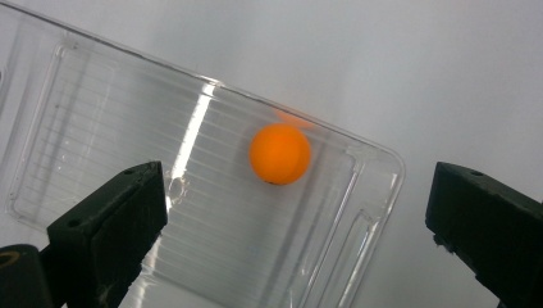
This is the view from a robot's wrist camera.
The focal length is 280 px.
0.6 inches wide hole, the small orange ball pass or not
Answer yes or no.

No

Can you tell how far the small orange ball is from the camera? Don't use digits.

Seven inches

